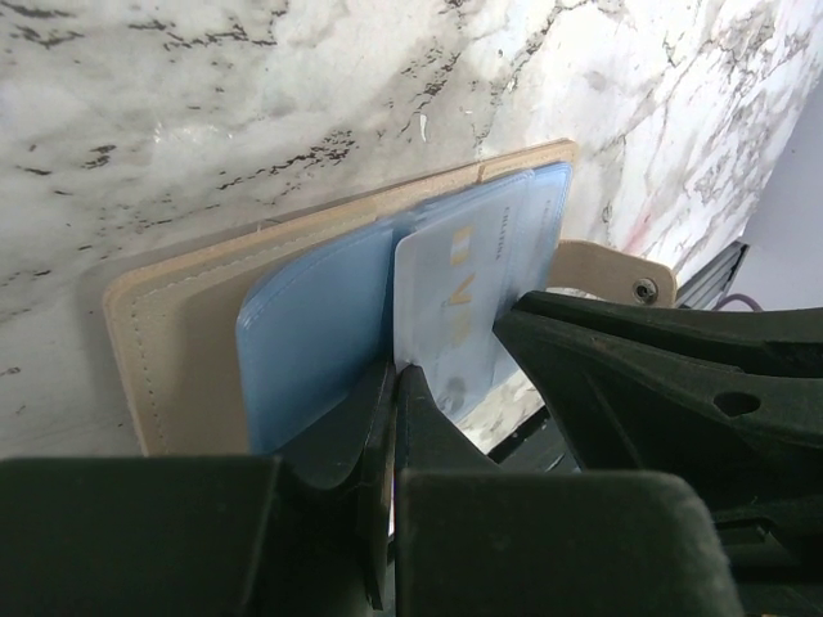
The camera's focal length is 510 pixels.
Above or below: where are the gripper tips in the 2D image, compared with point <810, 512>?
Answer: above
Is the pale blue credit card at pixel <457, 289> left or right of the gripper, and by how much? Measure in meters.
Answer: right 0.019 meters
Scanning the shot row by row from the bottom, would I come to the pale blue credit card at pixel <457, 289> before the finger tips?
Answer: no
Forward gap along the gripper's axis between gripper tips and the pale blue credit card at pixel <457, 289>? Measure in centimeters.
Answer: 1.9 centimeters
